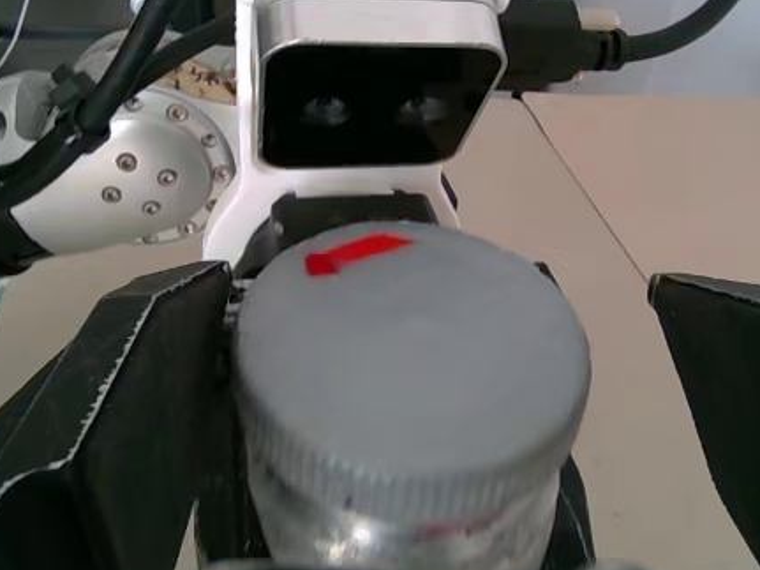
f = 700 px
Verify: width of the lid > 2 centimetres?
yes

